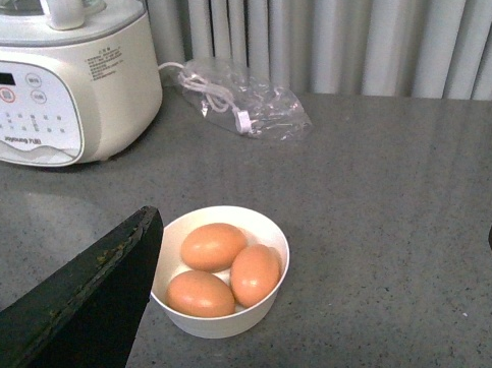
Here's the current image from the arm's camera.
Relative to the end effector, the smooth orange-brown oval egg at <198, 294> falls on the left.
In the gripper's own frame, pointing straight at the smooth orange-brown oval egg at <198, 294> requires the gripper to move down.
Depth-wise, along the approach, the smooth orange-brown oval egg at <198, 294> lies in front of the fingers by 127 millimetres.
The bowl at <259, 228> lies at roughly 377 millimetres from the camera.
